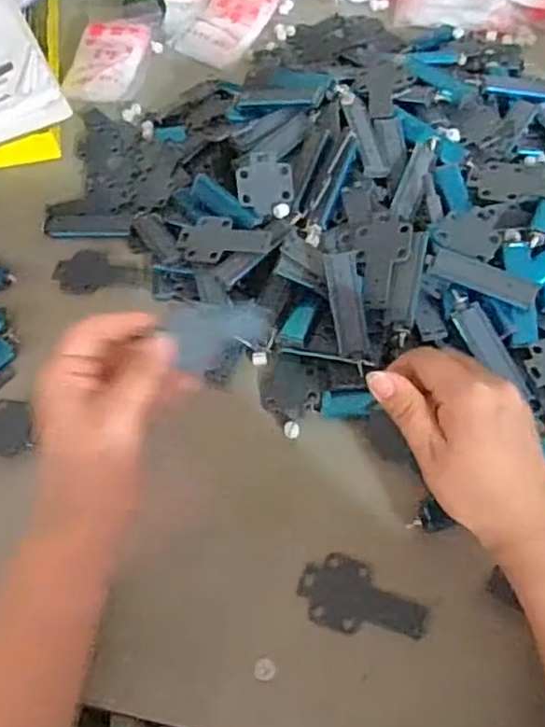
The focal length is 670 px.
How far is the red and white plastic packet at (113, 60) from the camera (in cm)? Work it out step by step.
Endpoints: (69, 99), (152, 25)
Actual size ≈ 12.0 cm
Apparent size = √((152 - 69)² + (99 - 25)²) = 111 px
Distance = focal length · actual size / apparent size = 670 · 12.0 / 111 = 72.4 cm
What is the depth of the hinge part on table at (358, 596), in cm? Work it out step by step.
Endpoints: (299, 578), (429, 624)
Actual size ≈ 8.5 cm
Apparent size = √((429 - 299)² + (624 - 578)²) = 138 px
Distance = focal length · actual size / apparent size = 670 · 8.5 / 138 = 41.3 cm
